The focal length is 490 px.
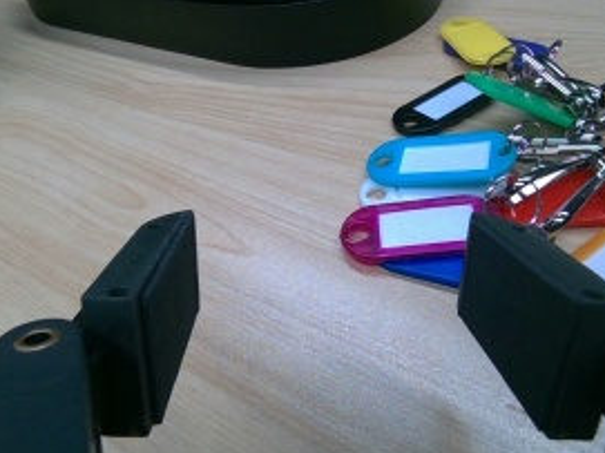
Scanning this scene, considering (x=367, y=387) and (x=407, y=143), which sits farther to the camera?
(x=407, y=143)

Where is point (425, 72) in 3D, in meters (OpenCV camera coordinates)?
(0.054, -0.068, 0.215)

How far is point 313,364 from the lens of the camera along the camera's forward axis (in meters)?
0.130

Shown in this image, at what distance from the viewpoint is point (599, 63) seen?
0.669 ft

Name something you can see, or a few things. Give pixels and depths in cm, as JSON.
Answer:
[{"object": "purple tag", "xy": [414, 228], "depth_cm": 14.8}]

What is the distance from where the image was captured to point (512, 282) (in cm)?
8.2

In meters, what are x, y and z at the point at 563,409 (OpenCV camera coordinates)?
(0.038, 0.027, 0.072)

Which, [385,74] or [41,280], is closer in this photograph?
[41,280]

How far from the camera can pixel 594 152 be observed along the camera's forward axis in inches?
5.95

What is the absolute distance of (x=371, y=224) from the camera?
0.500 feet

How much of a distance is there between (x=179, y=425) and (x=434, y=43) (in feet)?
0.647

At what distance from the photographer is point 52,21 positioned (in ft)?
0.984

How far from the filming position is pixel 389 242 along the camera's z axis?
0.480ft

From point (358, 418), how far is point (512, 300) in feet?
0.181

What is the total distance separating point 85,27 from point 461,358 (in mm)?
279

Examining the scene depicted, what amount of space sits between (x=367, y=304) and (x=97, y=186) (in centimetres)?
12.0

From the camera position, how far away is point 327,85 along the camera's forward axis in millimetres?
218

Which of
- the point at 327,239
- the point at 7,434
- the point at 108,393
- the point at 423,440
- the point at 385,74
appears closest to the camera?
the point at 7,434
